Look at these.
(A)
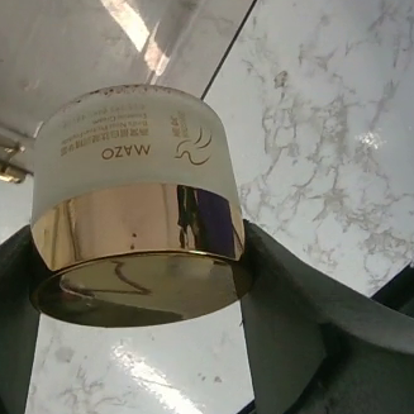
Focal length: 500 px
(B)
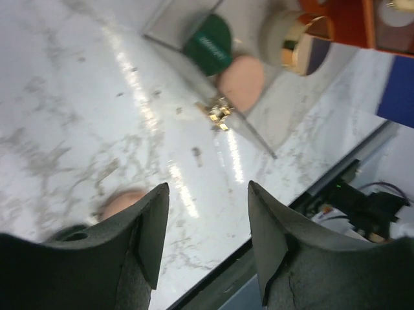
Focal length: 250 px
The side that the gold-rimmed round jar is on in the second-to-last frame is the left.
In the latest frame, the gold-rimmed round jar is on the right.
